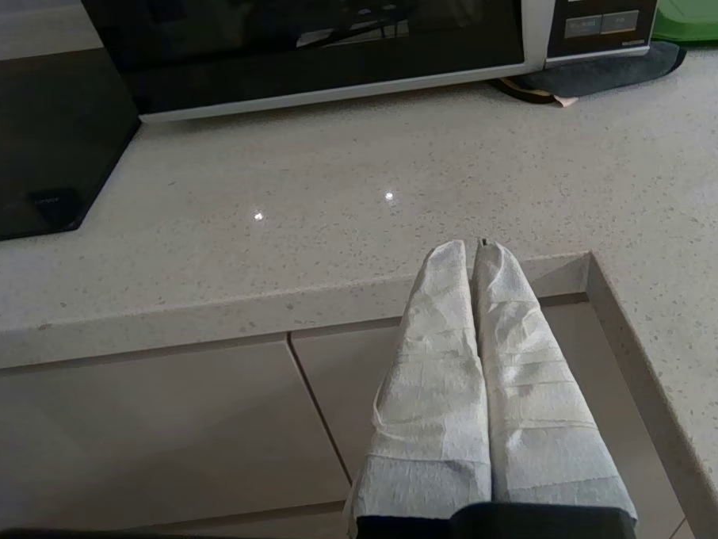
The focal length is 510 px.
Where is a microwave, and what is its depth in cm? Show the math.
Location: (212, 56)
Endpoints: (112, 61), (579, 61)
Span in pixels = 579 − 112 = 467 px
Actual span ≈ 41.3 cm
Depth = focal length × actual span ÷ span in pixels = 510 × 41.3 ÷ 467 = 45.1 cm
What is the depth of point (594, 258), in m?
0.33
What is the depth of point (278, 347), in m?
0.34
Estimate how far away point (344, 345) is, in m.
0.35
